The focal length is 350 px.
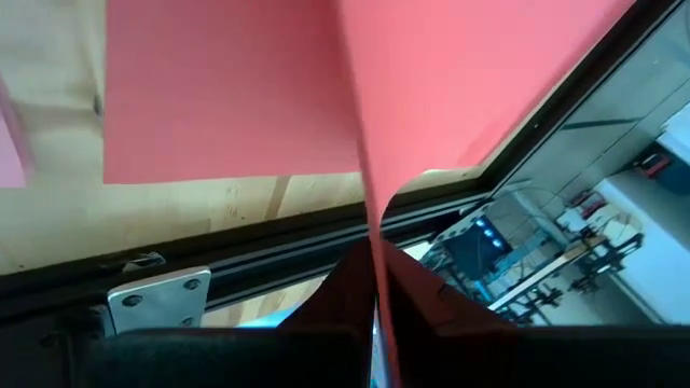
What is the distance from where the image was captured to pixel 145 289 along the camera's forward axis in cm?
18.1

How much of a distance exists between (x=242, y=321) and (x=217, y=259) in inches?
7.29

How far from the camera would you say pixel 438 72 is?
0.630ft

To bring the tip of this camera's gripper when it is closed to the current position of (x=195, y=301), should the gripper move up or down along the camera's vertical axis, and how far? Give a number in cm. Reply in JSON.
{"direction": "down", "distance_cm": 4.8}

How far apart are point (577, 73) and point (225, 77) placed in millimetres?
276

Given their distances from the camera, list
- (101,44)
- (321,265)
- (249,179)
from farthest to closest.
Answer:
(321,265) → (249,179) → (101,44)

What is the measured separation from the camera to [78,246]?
0.549ft

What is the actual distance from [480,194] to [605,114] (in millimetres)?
3213

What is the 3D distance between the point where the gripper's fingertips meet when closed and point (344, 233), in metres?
0.153

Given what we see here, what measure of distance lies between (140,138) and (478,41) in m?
0.174

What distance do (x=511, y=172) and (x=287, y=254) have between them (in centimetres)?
23.3

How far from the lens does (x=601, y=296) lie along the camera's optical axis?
3.217 m

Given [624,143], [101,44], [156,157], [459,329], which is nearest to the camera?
[459,329]

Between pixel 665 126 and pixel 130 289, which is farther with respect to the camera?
pixel 665 126

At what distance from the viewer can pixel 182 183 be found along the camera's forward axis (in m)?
0.170

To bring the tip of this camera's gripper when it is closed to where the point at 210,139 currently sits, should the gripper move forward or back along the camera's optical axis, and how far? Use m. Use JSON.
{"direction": "forward", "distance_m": 0.049}

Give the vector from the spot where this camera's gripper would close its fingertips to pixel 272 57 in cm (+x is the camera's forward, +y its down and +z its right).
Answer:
(3.1, -7.3, -3.9)

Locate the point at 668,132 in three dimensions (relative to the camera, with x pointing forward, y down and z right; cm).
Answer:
(391.3, -70.2, 368.0)

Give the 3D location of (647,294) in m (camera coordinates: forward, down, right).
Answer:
(3.700, 1.076, 3.252)

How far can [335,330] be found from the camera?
0.117 feet

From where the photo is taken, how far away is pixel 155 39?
11.4cm

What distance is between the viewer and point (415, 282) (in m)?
0.074

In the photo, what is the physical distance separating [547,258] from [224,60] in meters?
3.581

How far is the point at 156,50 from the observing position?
117mm

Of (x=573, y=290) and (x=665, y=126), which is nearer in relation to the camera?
(x=573, y=290)

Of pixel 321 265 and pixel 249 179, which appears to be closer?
pixel 249 179

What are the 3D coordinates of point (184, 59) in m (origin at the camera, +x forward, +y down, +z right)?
(0.124, -0.048, -0.056)
